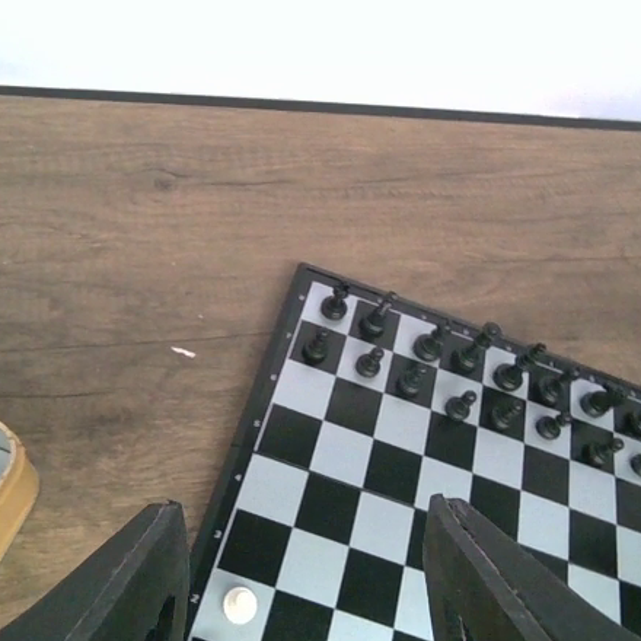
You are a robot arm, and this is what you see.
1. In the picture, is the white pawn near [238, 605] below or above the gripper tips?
below
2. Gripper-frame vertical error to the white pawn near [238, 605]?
0.165 meters down
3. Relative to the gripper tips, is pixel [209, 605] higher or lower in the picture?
lower
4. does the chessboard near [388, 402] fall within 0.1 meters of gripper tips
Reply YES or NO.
NO
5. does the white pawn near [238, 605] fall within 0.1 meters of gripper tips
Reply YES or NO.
NO
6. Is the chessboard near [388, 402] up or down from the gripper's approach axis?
down
